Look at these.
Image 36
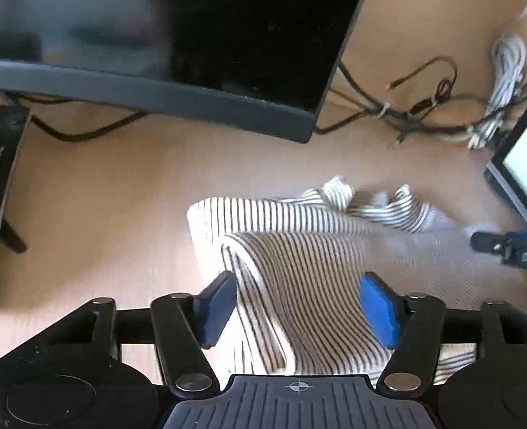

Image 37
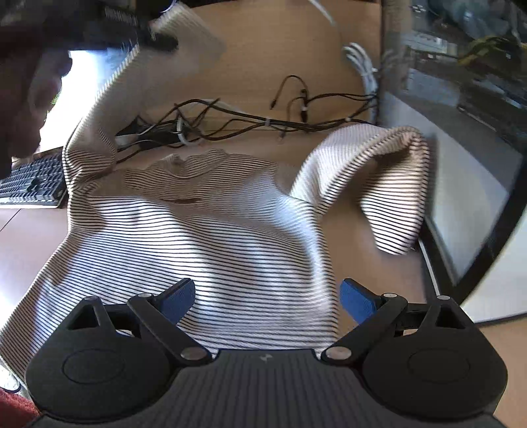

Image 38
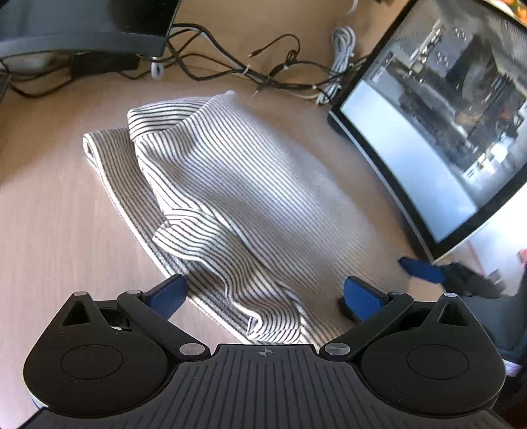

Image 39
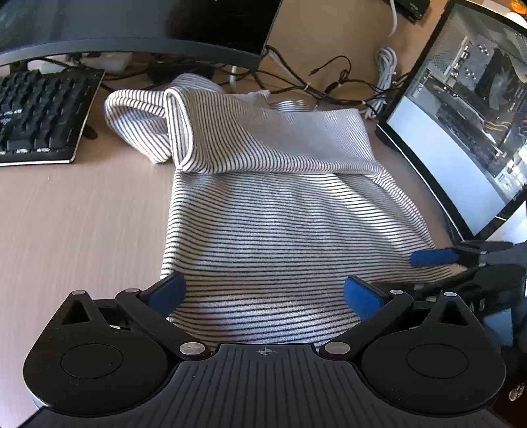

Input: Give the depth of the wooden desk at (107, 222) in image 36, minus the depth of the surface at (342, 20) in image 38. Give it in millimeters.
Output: -129
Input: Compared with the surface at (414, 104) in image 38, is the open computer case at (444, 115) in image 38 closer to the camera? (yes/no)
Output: yes
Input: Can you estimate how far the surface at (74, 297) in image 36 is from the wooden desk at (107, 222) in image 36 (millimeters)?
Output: 59
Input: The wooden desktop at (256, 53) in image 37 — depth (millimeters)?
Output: 385
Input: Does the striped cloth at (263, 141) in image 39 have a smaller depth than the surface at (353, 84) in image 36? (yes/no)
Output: yes
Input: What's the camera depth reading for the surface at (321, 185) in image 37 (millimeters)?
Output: 242
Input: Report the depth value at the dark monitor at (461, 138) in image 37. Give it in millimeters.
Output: 149
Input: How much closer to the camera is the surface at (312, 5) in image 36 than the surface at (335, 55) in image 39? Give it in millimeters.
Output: 272
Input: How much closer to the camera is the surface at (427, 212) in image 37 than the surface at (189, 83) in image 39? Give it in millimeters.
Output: 84
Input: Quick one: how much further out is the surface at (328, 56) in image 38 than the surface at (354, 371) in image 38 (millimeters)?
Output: 374
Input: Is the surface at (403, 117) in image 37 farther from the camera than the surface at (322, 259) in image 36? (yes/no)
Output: yes
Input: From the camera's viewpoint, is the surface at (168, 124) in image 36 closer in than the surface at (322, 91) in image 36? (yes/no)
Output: no
